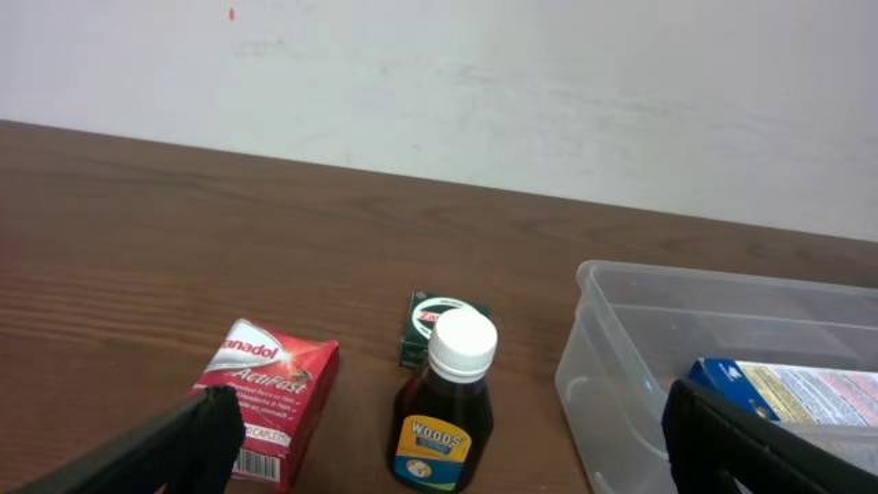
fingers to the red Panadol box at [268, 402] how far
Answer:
177mm.
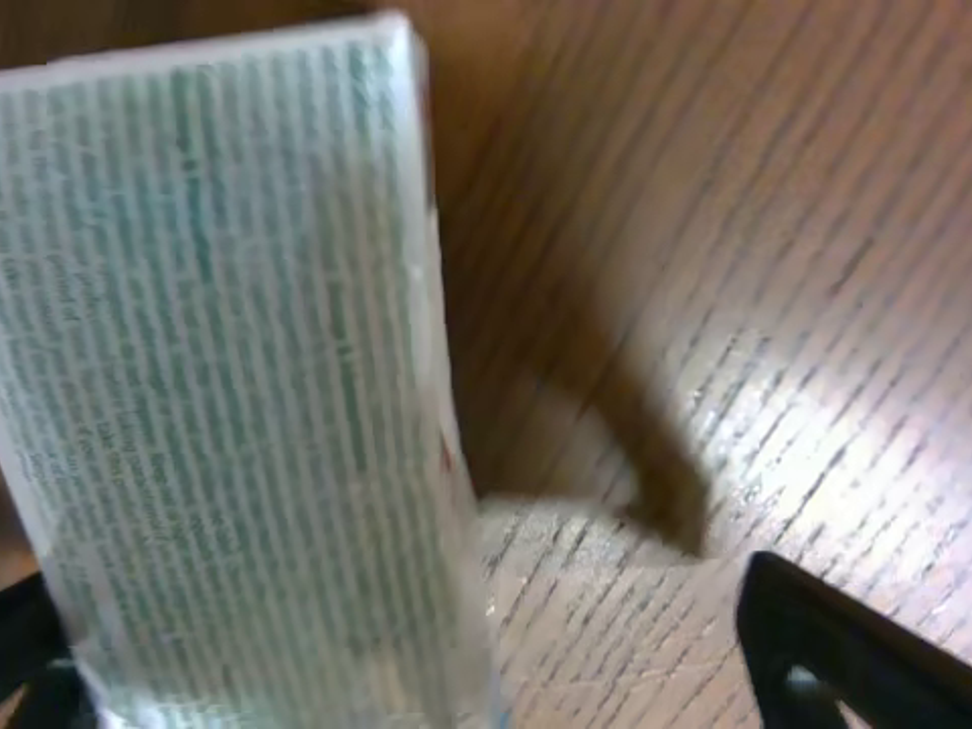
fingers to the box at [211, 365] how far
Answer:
48mm.
